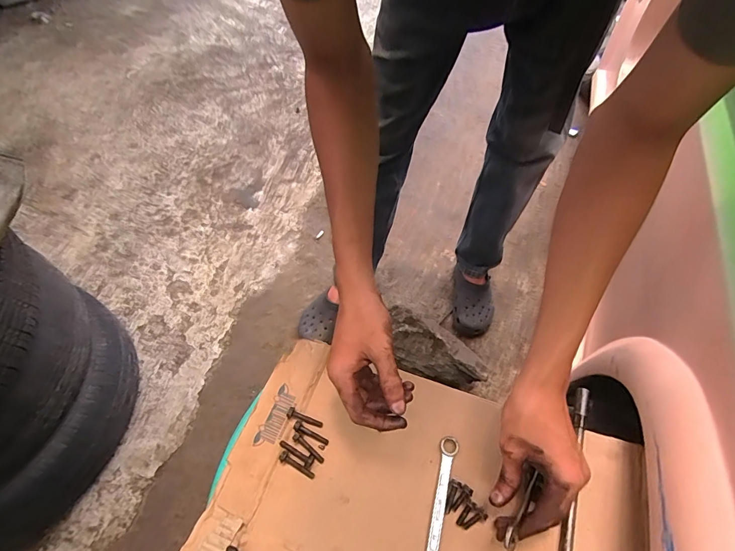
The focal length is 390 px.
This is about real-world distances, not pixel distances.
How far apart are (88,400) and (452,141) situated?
4.217 feet

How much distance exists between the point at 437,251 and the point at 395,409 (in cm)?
82.8

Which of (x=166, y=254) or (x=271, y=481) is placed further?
(x=166, y=254)

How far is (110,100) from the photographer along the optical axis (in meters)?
1.544

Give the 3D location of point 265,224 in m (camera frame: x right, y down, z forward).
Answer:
(-0.316, -0.158, 1.218)

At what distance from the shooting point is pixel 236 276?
109.6 cm

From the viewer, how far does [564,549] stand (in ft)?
1.156

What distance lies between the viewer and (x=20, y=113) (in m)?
1.466

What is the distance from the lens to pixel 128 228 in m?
1.193

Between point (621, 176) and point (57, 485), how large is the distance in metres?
0.976

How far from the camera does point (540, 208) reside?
3.982ft

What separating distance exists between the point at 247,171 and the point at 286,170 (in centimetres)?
13.5

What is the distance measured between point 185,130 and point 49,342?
1046mm

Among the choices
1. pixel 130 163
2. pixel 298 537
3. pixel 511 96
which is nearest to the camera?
pixel 298 537

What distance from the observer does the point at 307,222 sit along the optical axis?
1.188 m

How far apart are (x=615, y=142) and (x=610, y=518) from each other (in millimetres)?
339

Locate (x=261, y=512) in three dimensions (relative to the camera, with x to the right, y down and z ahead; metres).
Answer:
(-0.103, 0.230, 0.381)

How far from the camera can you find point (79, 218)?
1.203 m

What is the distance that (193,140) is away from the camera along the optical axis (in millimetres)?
1422

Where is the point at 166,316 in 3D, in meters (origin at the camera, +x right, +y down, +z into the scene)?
(-0.529, 0.109, 1.030)

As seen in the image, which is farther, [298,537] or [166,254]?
[166,254]

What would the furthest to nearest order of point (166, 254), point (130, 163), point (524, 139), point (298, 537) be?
point (130, 163) > point (166, 254) > point (524, 139) > point (298, 537)

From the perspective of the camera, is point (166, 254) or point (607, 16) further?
point (166, 254)
